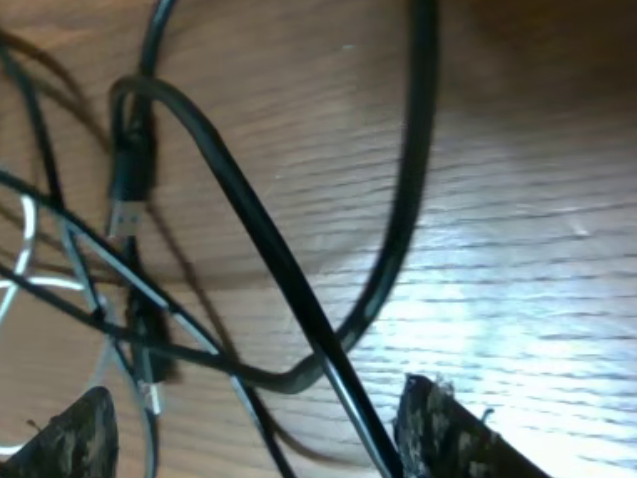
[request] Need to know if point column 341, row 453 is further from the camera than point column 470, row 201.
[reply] yes
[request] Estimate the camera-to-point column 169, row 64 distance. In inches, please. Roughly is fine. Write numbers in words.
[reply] six inches
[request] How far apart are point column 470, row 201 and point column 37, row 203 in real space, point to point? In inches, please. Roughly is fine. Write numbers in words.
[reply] six inches
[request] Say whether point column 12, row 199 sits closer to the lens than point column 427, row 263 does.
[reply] no
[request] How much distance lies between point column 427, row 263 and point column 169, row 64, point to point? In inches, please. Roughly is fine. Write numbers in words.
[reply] four inches
